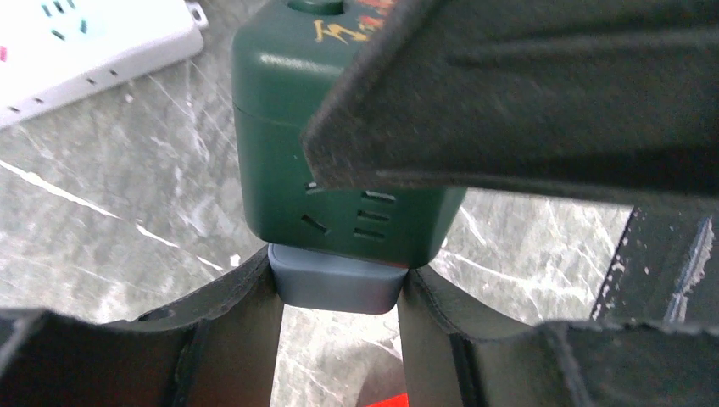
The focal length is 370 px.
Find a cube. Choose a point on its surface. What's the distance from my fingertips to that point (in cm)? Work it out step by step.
Where the fingertips would meet: at (343, 248), depth: about 14.9 cm
Cube: at (339, 284), depth: about 11.5 cm
Ahead = object depth - fingertip depth = 11.5 - 14.9 = -3.4 cm
Right of the fingertips: about 0.0 cm
Down from the fingertips: about 0.7 cm
Distance = sqrt(ahead^2 + right^2 + down^2) = sqrt((-3.4)^2 + 0.0^2 + 0.7^2) = 3.5 cm
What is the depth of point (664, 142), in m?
0.054
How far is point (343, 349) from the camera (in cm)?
24.4
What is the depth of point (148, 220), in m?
0.227
